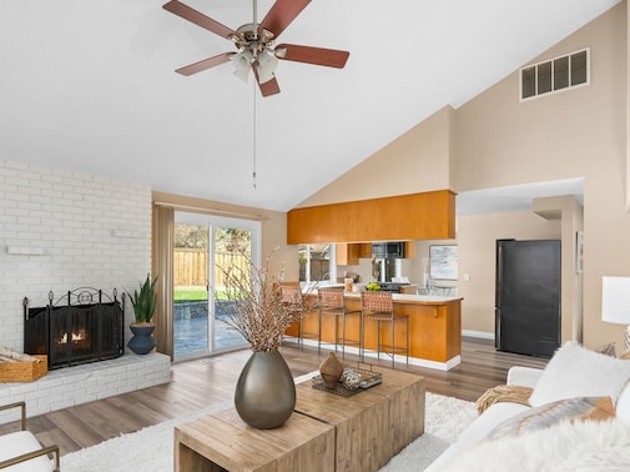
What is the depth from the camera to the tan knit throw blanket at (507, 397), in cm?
247.9
